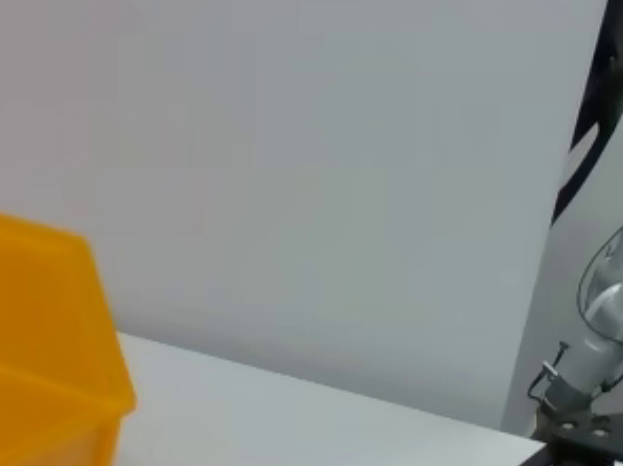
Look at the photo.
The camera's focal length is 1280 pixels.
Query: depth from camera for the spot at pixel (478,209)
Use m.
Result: That's 0.815 m.
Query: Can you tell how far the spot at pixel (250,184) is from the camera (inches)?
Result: I'd estimate 32.7 in.
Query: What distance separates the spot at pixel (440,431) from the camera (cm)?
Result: Roughly 76.6 cm.
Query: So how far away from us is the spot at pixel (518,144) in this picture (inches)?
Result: Roughly 31.7 in from the viewpoint.
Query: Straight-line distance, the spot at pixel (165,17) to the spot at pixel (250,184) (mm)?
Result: About 118 mm, straight-line.
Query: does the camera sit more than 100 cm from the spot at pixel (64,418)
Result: nope
